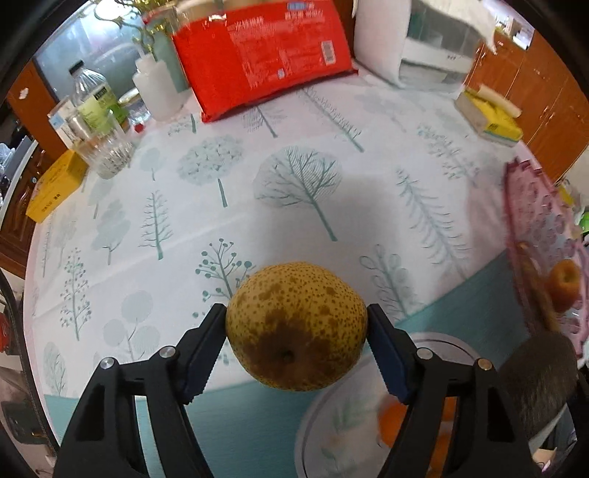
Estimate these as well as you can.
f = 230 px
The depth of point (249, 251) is 199 mm.
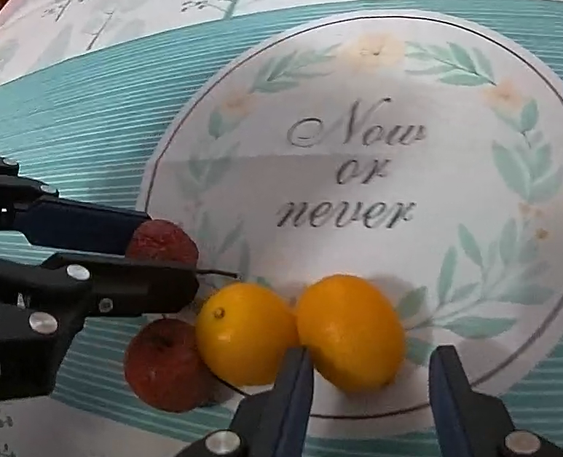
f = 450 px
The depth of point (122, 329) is 180 mm.
